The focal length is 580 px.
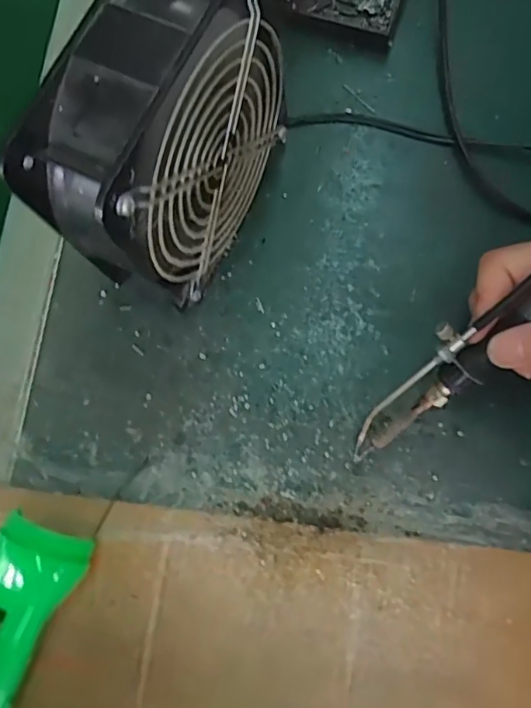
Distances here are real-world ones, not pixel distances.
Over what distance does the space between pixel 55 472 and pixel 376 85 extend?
0.320m

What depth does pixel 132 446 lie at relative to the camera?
35.7cm

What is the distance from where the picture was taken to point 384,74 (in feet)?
1.256

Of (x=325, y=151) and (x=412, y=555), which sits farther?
(x=325, y=151)

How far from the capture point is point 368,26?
15.02 inches

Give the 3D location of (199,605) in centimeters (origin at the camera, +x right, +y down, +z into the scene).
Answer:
(-3.5, 13.8, 33.0)

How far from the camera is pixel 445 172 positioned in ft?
1.206

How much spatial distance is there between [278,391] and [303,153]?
0.158 m

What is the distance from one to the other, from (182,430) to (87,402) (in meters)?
0.062

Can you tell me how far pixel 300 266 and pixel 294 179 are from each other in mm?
58

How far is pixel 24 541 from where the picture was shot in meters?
0.307

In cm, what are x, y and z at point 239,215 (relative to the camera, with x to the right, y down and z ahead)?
(-1.5, -8.6, 36.0)

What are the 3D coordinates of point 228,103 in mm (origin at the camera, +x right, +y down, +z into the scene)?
(-17, -122, 281)

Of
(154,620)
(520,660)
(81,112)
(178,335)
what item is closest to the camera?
(81,112)

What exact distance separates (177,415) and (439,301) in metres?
0.174

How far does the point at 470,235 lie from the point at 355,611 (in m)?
0.231

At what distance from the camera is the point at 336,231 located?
14.58 inches

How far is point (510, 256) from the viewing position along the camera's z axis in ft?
0.933

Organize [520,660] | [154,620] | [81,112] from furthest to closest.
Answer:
[154,620] → [520,660] → [81,112]

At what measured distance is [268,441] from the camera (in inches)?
13.78

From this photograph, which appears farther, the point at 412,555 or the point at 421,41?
the point at 421,41

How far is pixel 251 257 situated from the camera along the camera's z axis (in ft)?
1.224

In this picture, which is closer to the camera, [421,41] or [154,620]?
[154,620]
